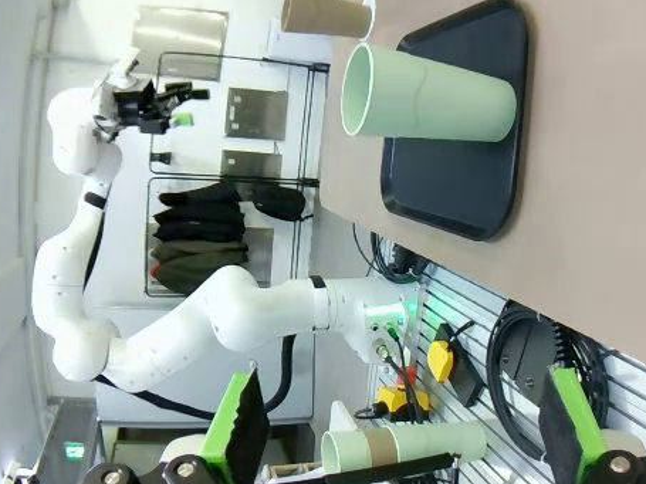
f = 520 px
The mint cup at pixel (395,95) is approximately 7.4 cm in width.
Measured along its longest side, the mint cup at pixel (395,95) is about 17.3 cm.
